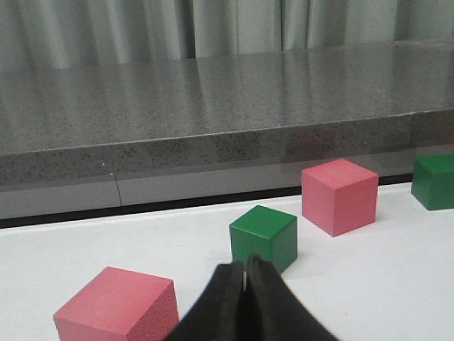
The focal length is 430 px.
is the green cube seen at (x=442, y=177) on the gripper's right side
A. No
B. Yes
B.
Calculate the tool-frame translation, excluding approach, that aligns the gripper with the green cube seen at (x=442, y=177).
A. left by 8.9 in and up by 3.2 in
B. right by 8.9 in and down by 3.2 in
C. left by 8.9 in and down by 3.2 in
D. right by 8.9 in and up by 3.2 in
B.
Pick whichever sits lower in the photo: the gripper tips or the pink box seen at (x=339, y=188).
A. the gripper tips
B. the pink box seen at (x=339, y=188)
A.
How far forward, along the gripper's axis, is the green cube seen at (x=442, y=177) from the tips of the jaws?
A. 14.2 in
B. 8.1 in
A.
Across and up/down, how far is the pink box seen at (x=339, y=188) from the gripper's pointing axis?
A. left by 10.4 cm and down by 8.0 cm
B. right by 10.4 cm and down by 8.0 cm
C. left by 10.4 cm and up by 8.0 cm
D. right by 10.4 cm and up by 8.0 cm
B.
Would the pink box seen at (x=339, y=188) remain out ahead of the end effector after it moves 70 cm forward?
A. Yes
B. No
B.
